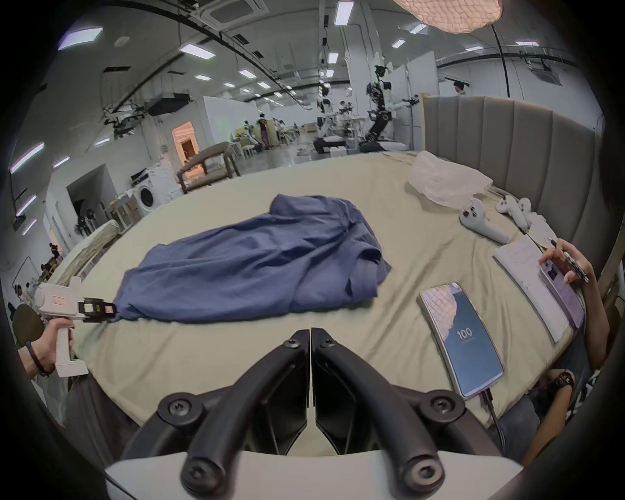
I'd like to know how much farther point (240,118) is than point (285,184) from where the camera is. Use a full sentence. Taking point (285,184) as the reference, point (240,118) is farther away by 539 cm.
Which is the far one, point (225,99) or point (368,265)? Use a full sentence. Between point (225,99) and point (368,265), the one lying at greater depth is point (225,99).
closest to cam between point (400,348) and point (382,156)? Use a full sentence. Of the two, point (400,348) and point (382,156), the one nearest the camera is point (400,348).
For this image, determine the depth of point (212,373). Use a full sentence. In this image, the depth of point (212,373) is roughly 17 cm.
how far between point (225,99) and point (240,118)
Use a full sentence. The distance separating point (225,99) and point (240,118) is roughly 125 cm.
